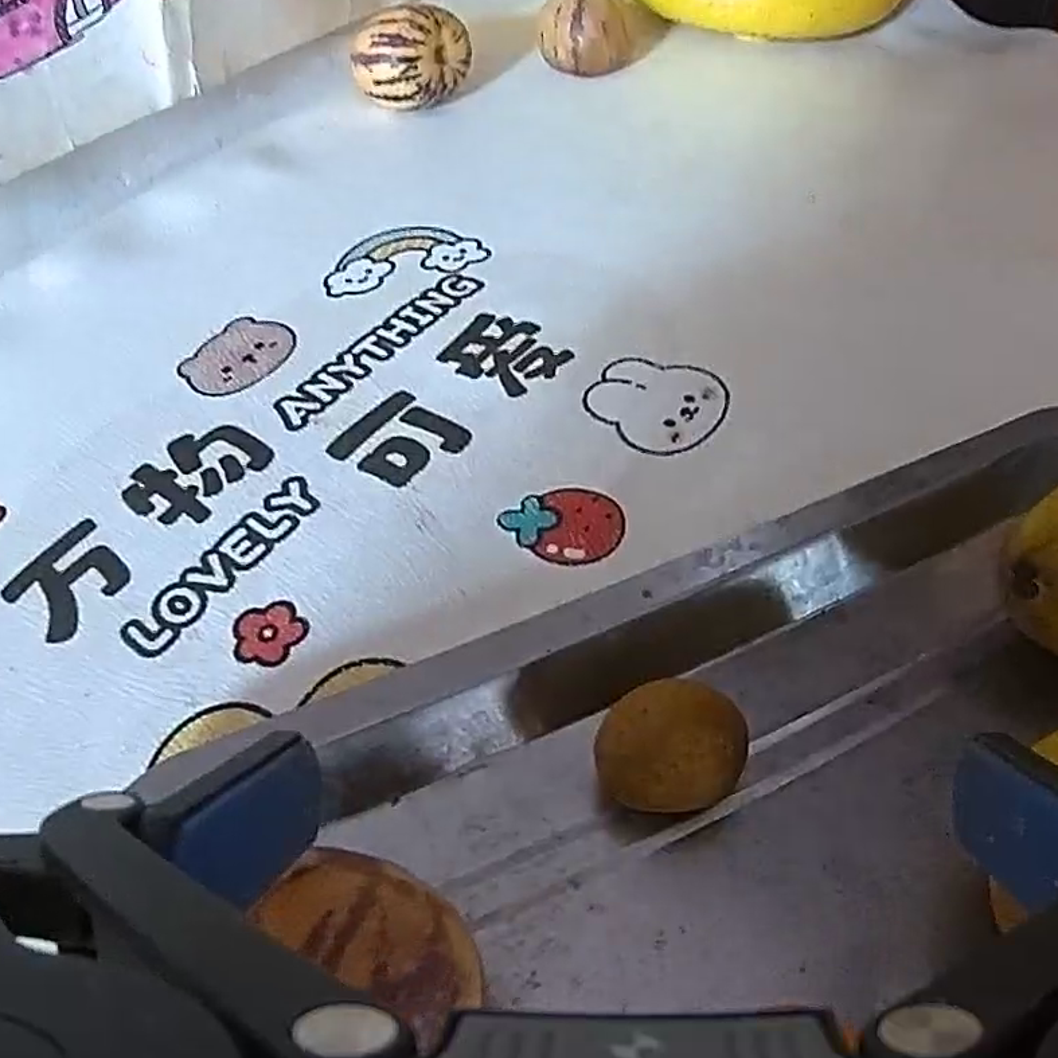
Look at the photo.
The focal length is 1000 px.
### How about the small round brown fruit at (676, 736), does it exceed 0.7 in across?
yes

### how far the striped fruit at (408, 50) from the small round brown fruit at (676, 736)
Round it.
13 in

